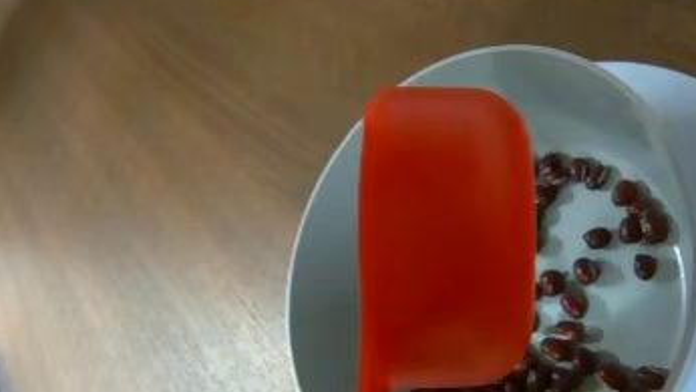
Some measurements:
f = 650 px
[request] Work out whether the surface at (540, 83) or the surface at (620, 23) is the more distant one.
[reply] the surface at (620, 23)
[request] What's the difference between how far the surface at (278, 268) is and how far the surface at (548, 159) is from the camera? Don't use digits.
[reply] one hundred fifty-one millimetres
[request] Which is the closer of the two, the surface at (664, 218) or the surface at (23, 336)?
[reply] the surface at (664, 218)
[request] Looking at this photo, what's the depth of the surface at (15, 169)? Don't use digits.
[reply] six hundred seventy-seven millimetres
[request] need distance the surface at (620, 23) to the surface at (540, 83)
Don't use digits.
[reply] ninety-eight millimetres
